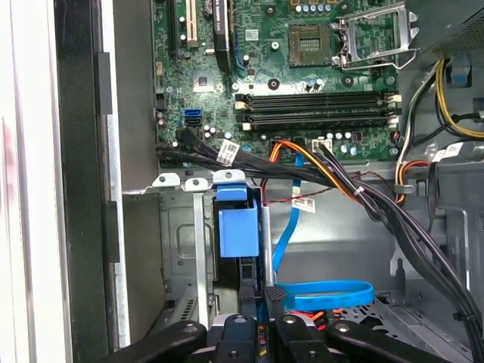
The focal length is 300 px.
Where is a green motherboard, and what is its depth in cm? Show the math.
Pixel: (284, 43)
Edges: (155, 80), (397, 80)
Size in the image = 397 − 155 = 242 px
Real size ≈ 24.6 cm
Depth = focal length × real size ÷ size in the image = 300 × 24.6 ÷ 242 = 30.5 cm
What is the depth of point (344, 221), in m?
0.323
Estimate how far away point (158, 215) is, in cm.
31.3
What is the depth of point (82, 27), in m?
0.148
